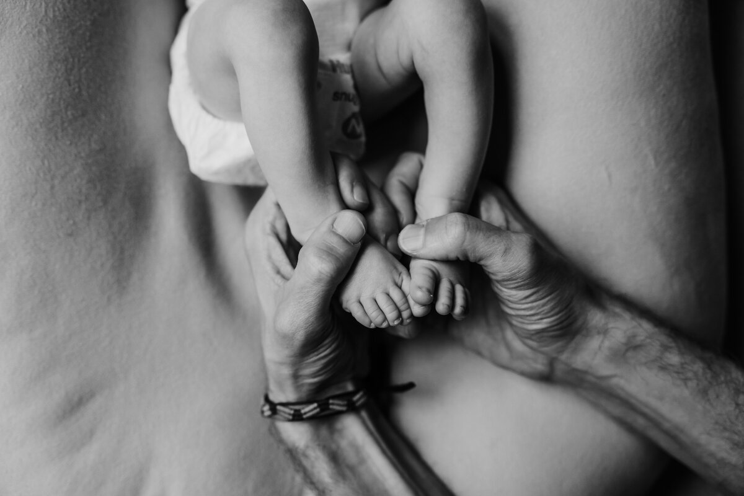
The white diaper has a depth from the camera of 0.428 m.
The black and white striped bracelet near 314,407 has a depth from the camera of 0.422 m.
The spot at 455,328 has a depth from the camera of 0.451 m.
The spot at 482,301 has a depth from the camera of 0.446 m.
The spot at 669,160 has a depth from the camera of 0.435 m.
The spot at 27,328 has a depth from the camera of 0.400 m.
Straight-line distance, the white diaper near 230,137 to the black and white striped bracelet near 314,407: 0.162 m.
